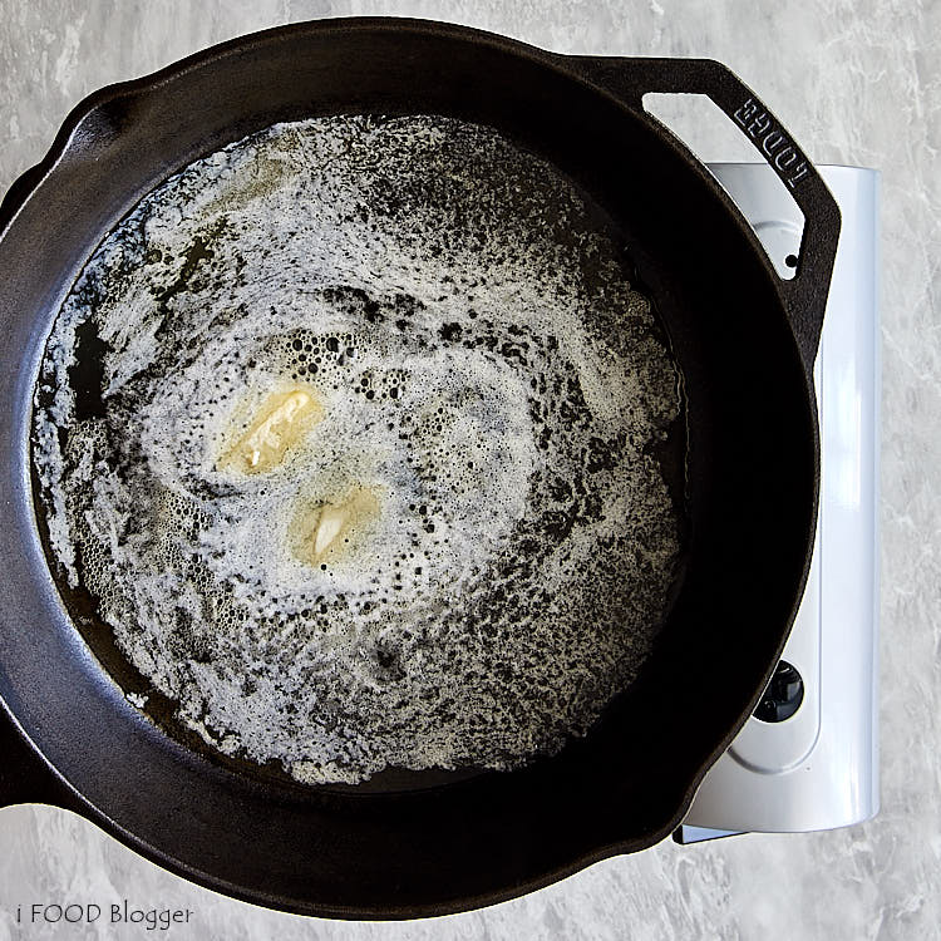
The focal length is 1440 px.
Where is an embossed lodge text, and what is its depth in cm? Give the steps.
Position in the image: (772, 142)
Edge pixels: (743, 104), (801, 180)
Apparent span = sqrt((801 - 743)**2 + (180 - 104)**2) = 96 px
Physical span ~ 3.4 cm
Depth = focal length * physical span / apparent span = 1440 * 3.4 / 96 = 51.0 cm
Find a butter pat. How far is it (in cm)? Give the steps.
Position in the image: (274, 432)
Edge pixels: (220, 468), (313, 393)
Apparent span = sqrt((313 - 220)**2 + (468 - 393)**2) = 119 px
Physical span ~ 4.8 cm
Depth = focal length * physical span / apparent span = 1440 * 4.8 / 119 = 58.1 cm
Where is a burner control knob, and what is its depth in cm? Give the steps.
Position in the image: (781, 695)
Edge pixels: (768, 722), (793, 668)
Apparent span = sqrt((793 - 768)**2 + (722 - 668)**2) = 60 px
Physical span ~ 2.3 cm
Depth = focal length * physical span / apparent span = 1440 * 2.3 / 60 = 55.2 cm
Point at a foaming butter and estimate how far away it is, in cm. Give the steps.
Position in the image: (364, 452)
Edge pixels: (244, 141), (499, 768)
Apparent span = sqrt((499 - 244)**2 + (768 - 141)**2) = 677 px
Physical span ~ 27.2 cm
Depth = focal length * physical span / apparent span = 1440 * 27.2 / 677 = 57.9 cm
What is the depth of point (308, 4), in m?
0.607
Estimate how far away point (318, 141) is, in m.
0.565
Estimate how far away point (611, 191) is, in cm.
58.3
